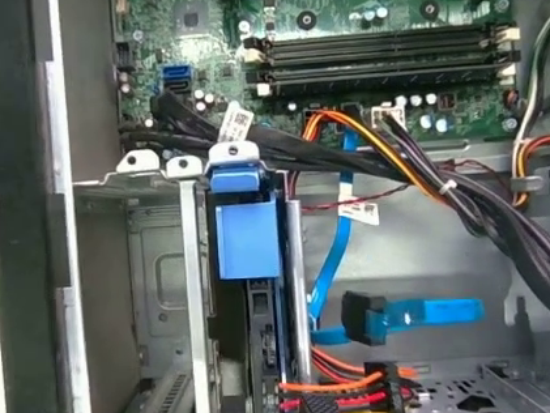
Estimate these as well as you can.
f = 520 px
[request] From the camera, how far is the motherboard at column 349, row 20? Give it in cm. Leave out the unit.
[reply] 32.3
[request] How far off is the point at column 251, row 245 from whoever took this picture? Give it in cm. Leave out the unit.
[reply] 18.2
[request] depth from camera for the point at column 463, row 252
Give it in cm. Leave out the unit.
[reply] 34.1
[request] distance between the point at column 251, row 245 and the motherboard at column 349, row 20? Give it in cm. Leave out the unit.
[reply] 19.7
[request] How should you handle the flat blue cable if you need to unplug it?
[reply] I should grip it by its connector and pull gently and straight, without tugging on the cable itself.
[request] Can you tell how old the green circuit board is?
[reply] No, I can't tell its age just from looking at it.
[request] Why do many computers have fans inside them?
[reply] Fans move air through the computer to carry heat away from its parts.
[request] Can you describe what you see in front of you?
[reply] I'm looking into an open computer case with a green circuit board along the top. Black, orange, yellow and red wires run across the middle, along with flat blue cables. Below the board there is a metal frame holding a part with a bright blue plastic piece on it.
